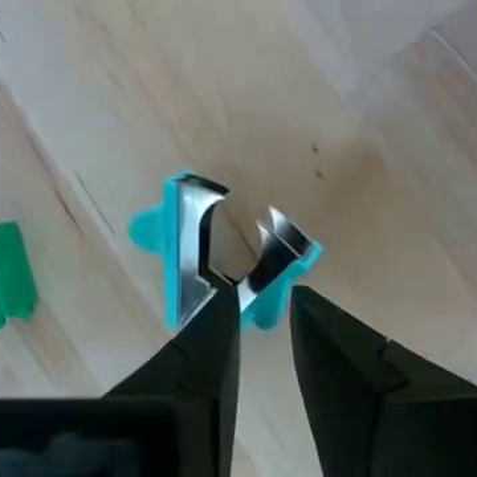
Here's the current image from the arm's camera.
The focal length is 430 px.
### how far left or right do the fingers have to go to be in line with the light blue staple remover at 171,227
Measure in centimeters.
From here, 2.5 centimeters left.

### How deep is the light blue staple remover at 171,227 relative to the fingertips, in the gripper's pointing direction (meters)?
The light blue staple remover at 171,227 is 0.006 meters ahead.

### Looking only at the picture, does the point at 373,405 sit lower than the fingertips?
Yes.

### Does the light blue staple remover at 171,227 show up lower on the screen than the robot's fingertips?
No.

